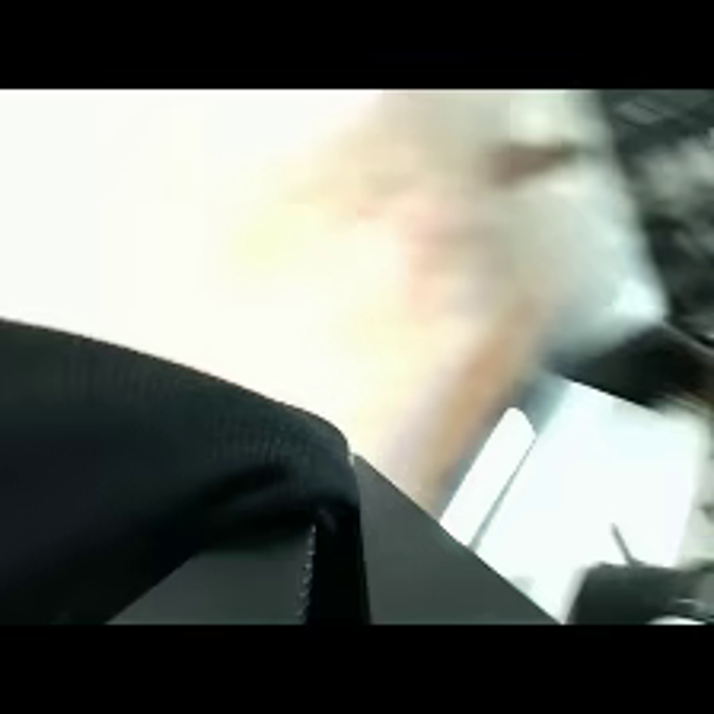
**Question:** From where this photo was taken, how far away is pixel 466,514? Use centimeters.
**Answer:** approximately 72.4 centimeters

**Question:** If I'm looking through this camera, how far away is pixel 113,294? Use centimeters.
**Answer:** approximately 49.0 centimeters

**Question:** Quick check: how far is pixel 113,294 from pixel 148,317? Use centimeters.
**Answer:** approximately 2.8 centimeters

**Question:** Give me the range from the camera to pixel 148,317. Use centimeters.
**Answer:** approximately 50.7 centimeters

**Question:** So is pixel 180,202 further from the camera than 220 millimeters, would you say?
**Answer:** yes

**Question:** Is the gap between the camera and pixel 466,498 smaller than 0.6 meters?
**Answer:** no

